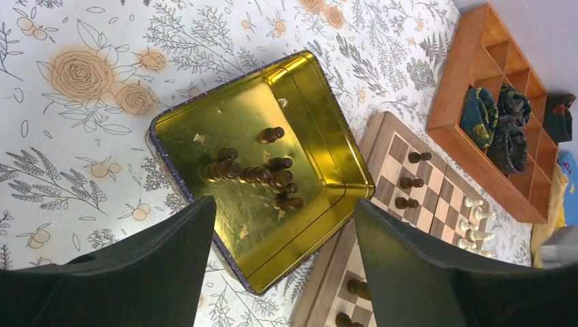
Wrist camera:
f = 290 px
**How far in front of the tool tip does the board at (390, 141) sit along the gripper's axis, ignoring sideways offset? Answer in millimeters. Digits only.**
186

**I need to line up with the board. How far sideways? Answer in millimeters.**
130 to the right

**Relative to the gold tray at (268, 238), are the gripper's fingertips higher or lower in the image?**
Higher

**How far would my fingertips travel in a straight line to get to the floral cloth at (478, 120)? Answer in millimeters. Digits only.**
384

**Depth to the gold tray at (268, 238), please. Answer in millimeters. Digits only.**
300

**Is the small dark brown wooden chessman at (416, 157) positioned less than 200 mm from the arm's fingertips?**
Nope

